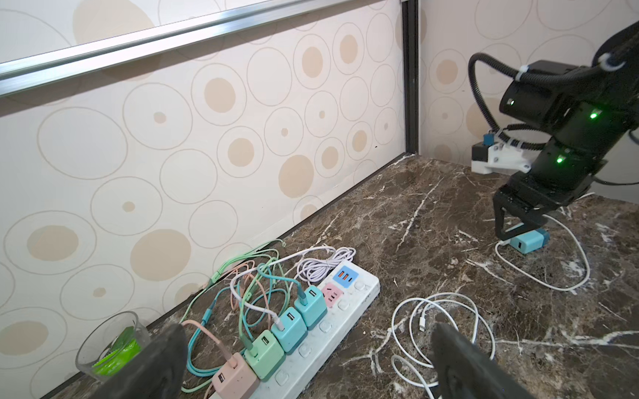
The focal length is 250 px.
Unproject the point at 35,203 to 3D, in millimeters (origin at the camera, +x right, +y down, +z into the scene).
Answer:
(-425, 5, 354)

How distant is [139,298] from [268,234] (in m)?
0.287

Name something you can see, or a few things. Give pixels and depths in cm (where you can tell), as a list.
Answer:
- long power strip (304, 362): 33.5 cm
- pink plug (232, 381): 29.2 cm
- glass (112, 342)
- mint green plug (265, 352): 31.1 cm

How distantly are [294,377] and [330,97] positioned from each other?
547 millimetres

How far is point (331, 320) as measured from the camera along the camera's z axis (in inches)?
14.73

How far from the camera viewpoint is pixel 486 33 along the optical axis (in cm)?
57.3

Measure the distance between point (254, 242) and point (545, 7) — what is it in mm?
750

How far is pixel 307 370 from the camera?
1.082ft

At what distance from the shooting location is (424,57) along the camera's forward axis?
27.77 inches

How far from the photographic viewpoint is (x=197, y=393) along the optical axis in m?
0.362

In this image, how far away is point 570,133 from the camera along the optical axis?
0.277m

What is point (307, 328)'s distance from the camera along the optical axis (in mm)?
357

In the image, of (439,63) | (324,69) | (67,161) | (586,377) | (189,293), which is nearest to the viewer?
(586,377)

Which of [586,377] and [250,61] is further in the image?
[250,61]

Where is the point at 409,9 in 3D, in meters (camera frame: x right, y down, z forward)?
(0.235, -0.467, 0.653)

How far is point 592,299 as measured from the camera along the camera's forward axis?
1.160ft

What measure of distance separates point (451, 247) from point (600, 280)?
18.8 cm

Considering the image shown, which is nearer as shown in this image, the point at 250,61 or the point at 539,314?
the point at 539,314
